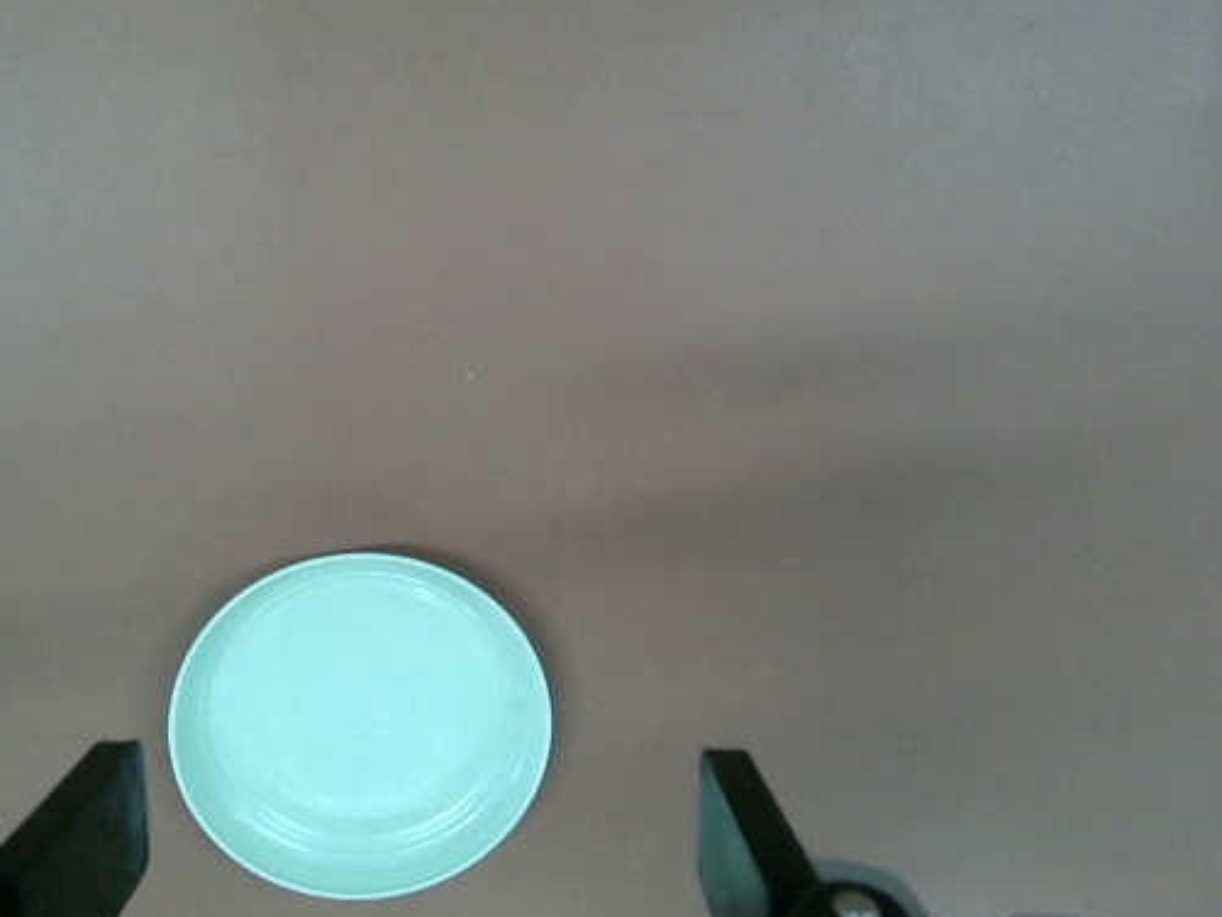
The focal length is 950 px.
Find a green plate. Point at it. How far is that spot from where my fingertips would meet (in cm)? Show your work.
Where the fingertips would meet: at (431, 769), depth ≈ 16.4 cm
Green plate: at (359, 715), depth ≈ 51.0 cm
Ahead = object depth − fingertip depth = 51.0 − 16.4 = 34.6 cm
Right of the fingertips ≈ -6.2 cm
Down from the fingertips ≈ 9.7 cm
Straight-line distance = √(ahead² + right² + down²) = √(34.6² + (-6.2)² + 9.7²) = 36.5 cm
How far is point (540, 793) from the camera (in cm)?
53.5
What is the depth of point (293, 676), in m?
0.50
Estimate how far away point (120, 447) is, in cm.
47.6
